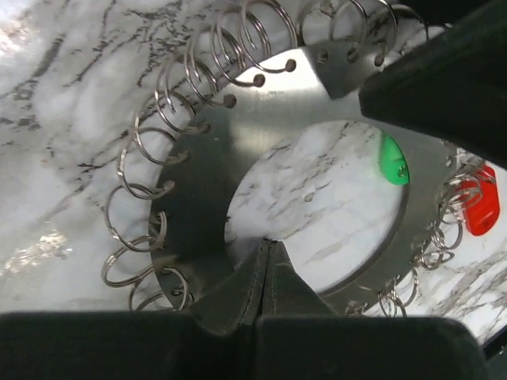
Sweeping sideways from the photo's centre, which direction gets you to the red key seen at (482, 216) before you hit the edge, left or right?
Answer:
Right.
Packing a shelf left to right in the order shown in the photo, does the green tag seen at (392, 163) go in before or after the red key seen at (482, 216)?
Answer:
Before.
